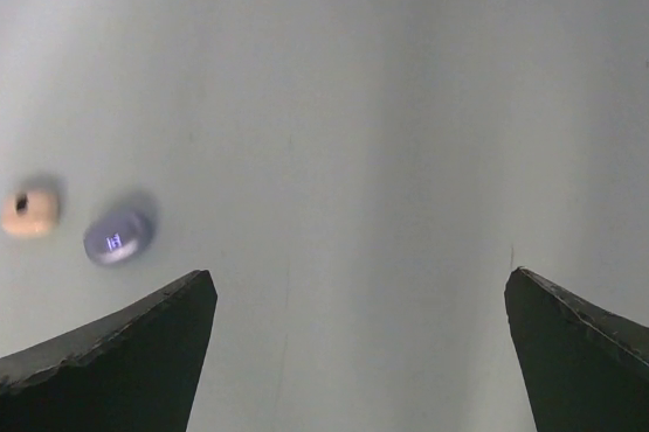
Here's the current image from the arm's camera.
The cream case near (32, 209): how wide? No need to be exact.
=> 5 centimeters.
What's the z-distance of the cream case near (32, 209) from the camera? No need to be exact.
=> 48 centimeters.
